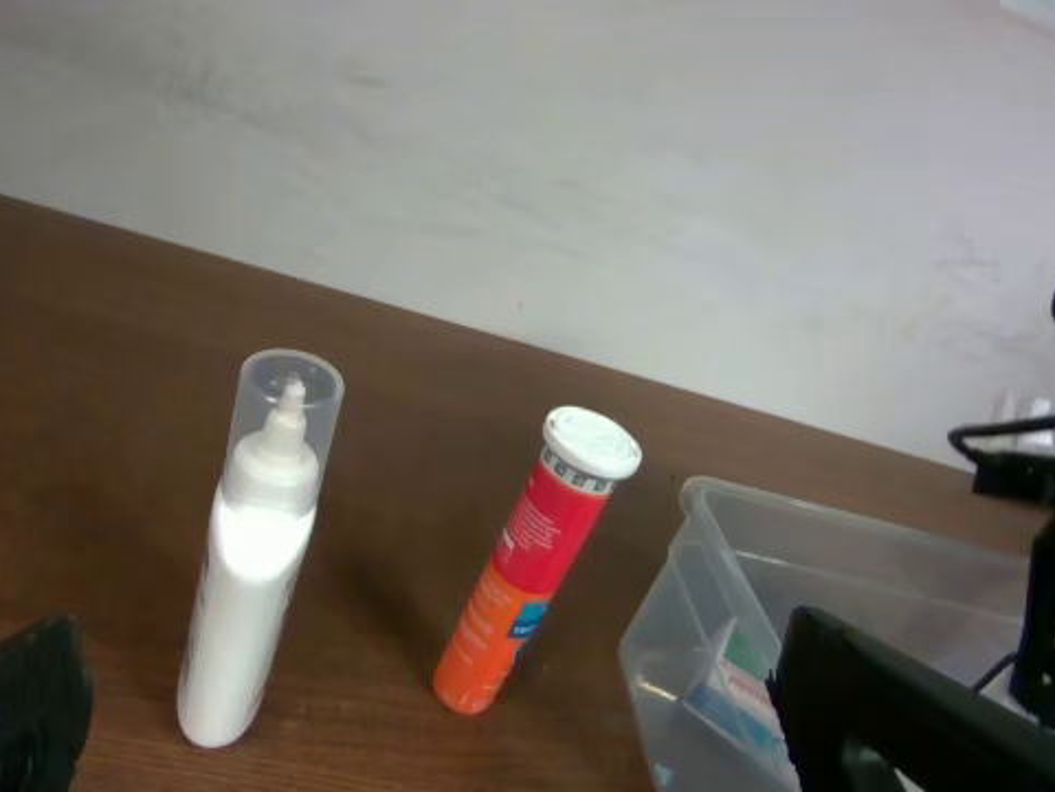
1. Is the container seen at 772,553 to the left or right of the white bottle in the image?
right
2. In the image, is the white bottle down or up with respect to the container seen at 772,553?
up
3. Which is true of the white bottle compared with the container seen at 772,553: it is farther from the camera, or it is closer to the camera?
closer
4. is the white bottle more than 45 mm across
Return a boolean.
false
